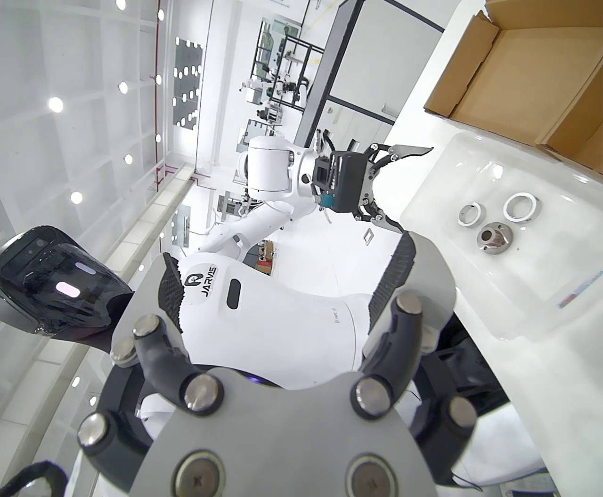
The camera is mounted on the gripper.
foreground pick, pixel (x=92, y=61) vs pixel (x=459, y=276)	Pixel (x=459, y=276).
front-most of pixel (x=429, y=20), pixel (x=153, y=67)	Pixel (x=429, y=20).
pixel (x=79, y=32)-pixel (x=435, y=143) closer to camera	Pixel (x=435, y=143).
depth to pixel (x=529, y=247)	12.5 inches.
